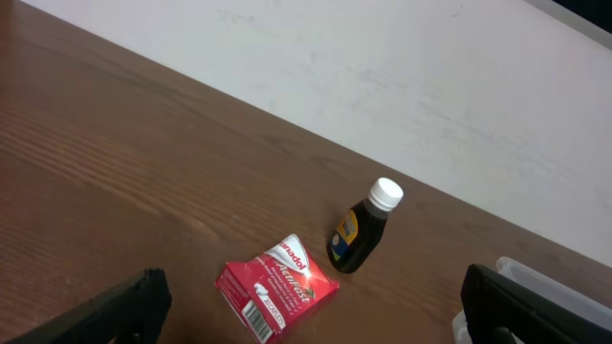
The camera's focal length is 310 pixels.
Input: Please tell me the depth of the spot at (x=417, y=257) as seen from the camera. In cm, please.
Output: The spot at (x=417, y=257) sits about 43.1 centimeters away.
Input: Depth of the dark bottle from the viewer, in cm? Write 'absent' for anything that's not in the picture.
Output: Roughly 32.0 centimeters from the viewpoint.
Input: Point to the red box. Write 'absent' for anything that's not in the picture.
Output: (x=277, y=286)
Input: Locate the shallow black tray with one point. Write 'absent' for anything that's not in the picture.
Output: absent
